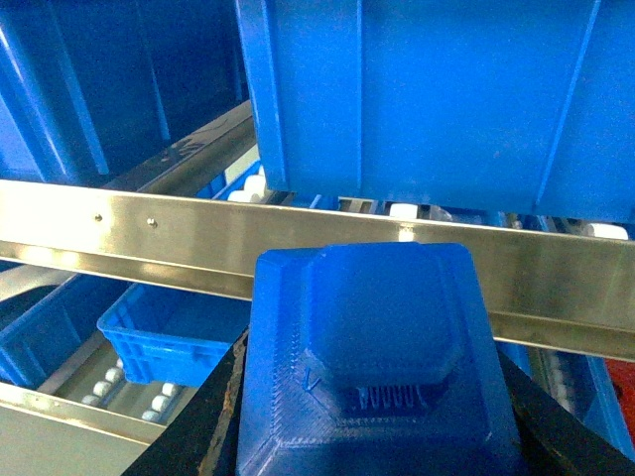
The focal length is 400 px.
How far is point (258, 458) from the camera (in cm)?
6.2
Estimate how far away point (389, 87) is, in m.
0.284
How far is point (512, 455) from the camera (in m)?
0.062
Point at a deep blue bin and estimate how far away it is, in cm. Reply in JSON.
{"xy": [373, 376], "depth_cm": 6.3}
